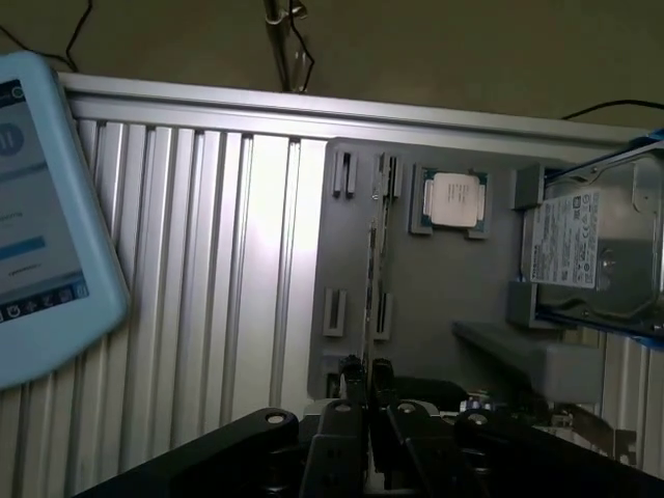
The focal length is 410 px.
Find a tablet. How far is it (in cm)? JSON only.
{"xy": [43, 208], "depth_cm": 29.0}
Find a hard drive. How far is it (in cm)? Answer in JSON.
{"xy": [587, 250], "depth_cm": 25.0}
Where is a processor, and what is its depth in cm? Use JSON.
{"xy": [455, 199], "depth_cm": 32.3}
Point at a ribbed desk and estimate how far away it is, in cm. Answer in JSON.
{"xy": [208, 260], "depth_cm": 33.3}
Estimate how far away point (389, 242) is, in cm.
33.3
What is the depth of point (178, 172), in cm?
33.3
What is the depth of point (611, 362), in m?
0.351
